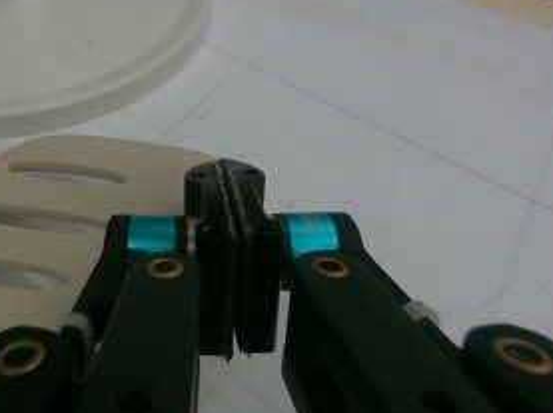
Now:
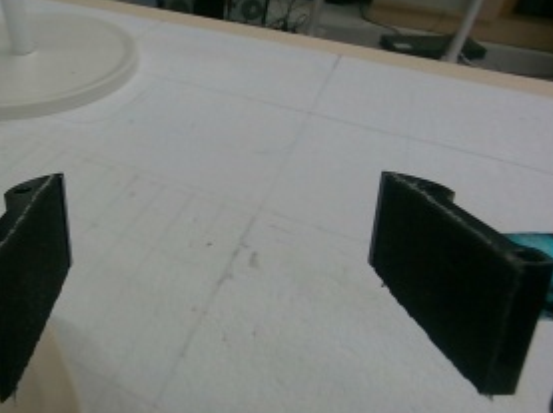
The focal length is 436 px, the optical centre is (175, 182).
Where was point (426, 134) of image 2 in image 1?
out of view
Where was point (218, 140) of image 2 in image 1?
hidden
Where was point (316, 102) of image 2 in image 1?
[546, 169]
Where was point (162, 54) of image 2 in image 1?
[254, 7]
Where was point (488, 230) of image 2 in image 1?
on the gripper
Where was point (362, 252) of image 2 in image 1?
out of view
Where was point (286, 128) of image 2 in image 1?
[484, 240]
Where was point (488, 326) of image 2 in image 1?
on the gripper
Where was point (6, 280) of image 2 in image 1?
on the gripper
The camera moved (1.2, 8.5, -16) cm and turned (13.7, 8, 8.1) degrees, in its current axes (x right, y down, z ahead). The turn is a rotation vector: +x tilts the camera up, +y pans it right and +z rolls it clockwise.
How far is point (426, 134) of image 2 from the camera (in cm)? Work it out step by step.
Match in image 1: out of view, so can't triangulate
Depth by eye: about 31.9 cm
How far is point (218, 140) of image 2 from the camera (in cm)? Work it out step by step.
Match in image 1: hidden, so can't triangulate
Depth by eye: about 30.9 cm
